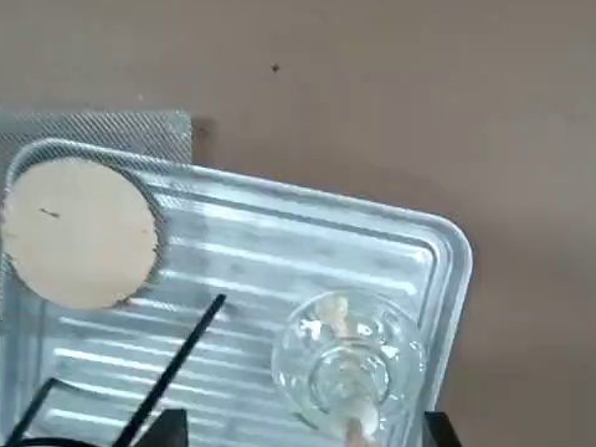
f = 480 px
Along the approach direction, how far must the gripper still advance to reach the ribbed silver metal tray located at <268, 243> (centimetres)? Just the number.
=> 12.6
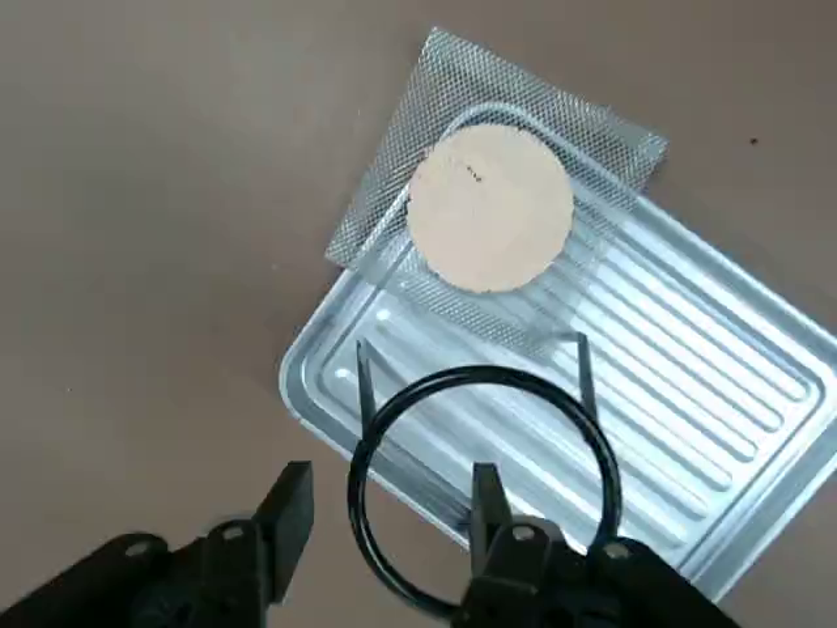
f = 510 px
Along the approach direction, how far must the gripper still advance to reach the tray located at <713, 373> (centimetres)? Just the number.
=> 11.1
